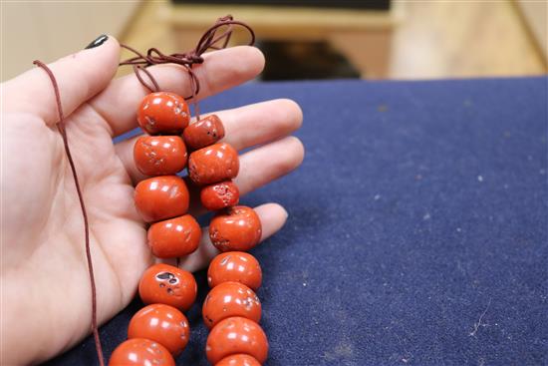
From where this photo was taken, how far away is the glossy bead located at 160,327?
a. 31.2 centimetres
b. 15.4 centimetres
a
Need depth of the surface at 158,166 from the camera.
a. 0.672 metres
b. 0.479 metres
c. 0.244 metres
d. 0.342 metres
d
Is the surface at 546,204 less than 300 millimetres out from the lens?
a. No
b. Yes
a
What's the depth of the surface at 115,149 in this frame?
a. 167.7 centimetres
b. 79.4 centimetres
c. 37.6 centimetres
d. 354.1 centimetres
c
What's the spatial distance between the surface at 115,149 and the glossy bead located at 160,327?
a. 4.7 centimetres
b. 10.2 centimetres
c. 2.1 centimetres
b
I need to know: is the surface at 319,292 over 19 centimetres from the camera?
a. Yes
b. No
a
